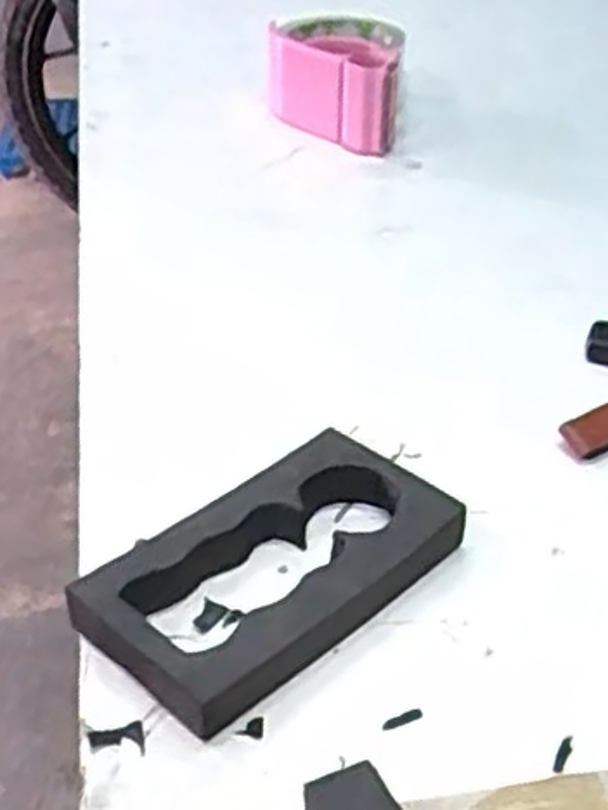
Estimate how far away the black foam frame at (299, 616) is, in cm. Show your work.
Edge pixels: (131, 678), (407, 469)
True size ≈ 13.8 cm
Size in the image = sqrt((407 - 131)^2 + (678 - 469)^2) = 346 px
Focal length ≈ 1050 px
Distance = focal length * true size / size in the image = 1050 * 13.8 / 346 = 41.9 cm
